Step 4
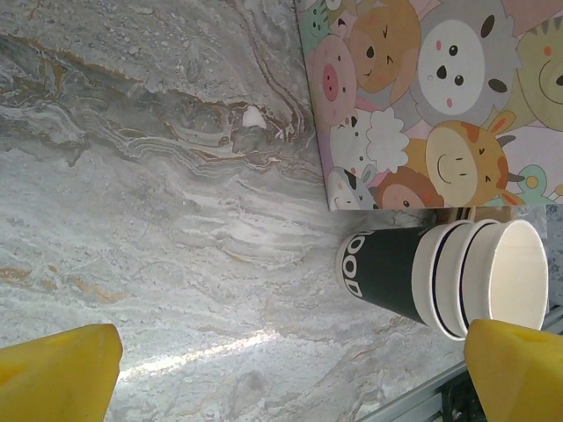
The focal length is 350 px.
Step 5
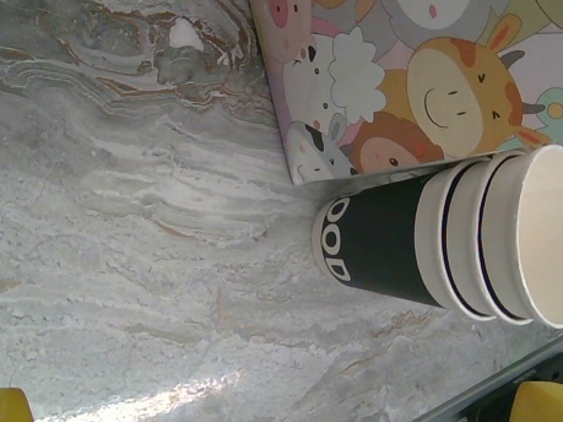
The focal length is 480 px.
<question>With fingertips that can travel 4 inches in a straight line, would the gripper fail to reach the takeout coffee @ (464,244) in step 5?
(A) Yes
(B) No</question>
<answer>(A) Yes</answer>
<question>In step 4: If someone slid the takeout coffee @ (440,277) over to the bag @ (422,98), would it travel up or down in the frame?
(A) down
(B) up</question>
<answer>(B) up</answer>
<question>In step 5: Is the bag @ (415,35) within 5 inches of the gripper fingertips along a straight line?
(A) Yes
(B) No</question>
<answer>(B) No</answer>
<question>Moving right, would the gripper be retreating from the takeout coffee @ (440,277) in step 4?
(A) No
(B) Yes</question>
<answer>(A) No</answer>
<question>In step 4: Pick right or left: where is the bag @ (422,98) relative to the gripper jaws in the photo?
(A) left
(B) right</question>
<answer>(B) right</answer>
